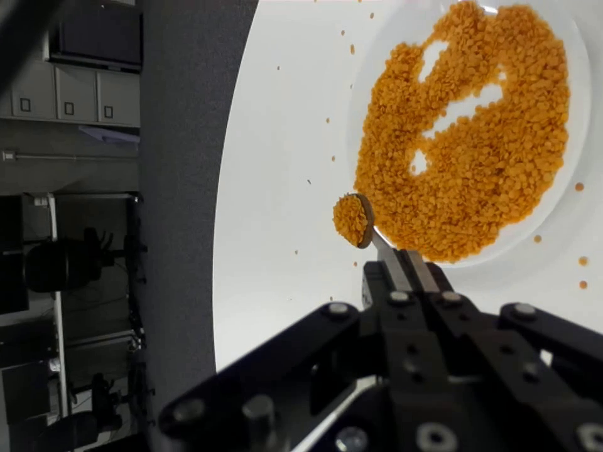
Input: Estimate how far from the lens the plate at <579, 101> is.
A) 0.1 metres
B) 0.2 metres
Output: B
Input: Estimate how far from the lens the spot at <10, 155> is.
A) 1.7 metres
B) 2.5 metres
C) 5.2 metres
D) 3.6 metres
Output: D
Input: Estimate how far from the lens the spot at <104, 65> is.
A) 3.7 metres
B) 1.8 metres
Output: A
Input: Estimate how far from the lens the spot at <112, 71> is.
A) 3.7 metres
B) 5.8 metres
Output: A
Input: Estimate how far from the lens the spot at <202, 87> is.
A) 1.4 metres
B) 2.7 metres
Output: B
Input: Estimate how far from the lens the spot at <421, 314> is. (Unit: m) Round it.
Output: 0.1 metres
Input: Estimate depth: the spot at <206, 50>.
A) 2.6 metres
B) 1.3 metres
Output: A
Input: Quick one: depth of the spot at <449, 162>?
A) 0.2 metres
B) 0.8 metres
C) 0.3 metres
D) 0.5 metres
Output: C
